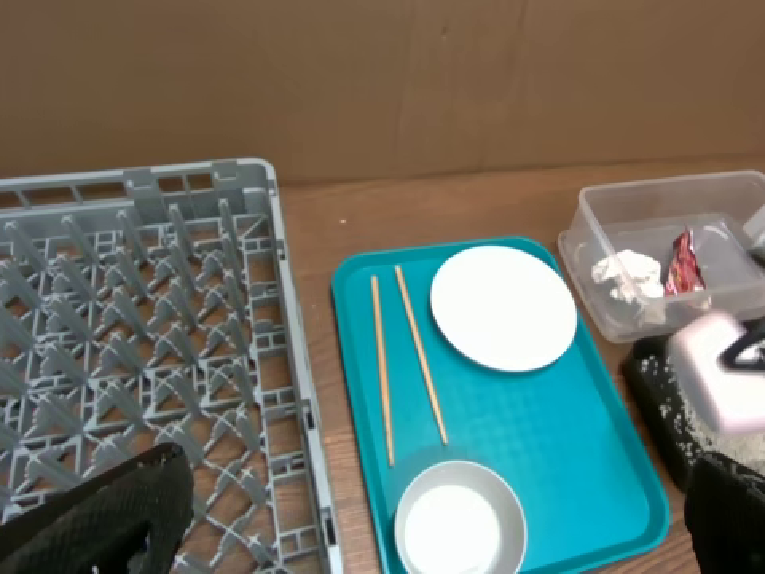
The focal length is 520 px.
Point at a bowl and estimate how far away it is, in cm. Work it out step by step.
Position in the image: (459, 523)
Endpoints: (396, 517), (523, 517)
Size in the image = 523 - 396 = 127 px
True size ≈ 11.9 cm
Depth = focal length × true size / size in the image = 520 × 11.9 / 127 = 48.7 cm
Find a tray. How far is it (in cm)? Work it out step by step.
Position in the image: (537, 423)
Endpoints: (357, 433), (613, 386)
Size in the image = √((613 - 357)² + (433 - 386)²) = 260 px
True size ≈ 30.1 cm
Depth = focal length × true size / size in the image = 520 × 30.1 / 260 = 60.2 cm
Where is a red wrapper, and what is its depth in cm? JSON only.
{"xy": [686, 263], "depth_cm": 71.8}
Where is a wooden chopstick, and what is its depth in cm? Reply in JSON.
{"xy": [427, 375], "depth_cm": 59.6}
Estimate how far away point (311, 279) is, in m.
0.66
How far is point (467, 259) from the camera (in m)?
0.69
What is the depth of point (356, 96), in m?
0.66
